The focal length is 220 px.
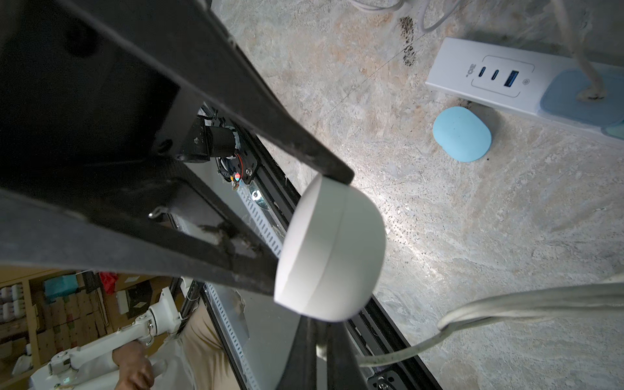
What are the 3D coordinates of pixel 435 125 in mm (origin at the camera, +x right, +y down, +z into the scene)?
(131, -69, 242)

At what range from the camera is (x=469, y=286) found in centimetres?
26.0

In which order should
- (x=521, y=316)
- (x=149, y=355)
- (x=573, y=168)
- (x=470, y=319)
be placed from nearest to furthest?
1. (x=573, y=168)
2. (x=521, y=316)
3. (x=470, y=319)
4. (x=149, y=355)

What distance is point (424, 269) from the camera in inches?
11.40

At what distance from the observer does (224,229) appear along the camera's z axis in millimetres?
98

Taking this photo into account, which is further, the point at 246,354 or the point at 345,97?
the point at 246,354

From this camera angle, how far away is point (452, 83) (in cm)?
22.2

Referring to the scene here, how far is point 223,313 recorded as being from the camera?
2.214 ft

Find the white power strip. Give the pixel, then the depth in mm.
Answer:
[473,78], 212 mm

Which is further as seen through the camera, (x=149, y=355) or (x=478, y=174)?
(x=149, y=355)

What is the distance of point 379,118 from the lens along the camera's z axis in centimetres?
30.4

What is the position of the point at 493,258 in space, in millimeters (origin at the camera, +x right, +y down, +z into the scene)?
(195, 68, 243)

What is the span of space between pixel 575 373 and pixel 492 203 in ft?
0.552

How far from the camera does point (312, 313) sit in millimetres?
59

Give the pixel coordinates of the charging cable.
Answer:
(402,355)

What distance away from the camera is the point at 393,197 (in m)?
0.304

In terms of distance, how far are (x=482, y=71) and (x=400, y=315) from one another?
295 mm

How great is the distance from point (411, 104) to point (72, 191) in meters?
0.304

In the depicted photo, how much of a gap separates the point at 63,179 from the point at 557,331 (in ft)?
1.222
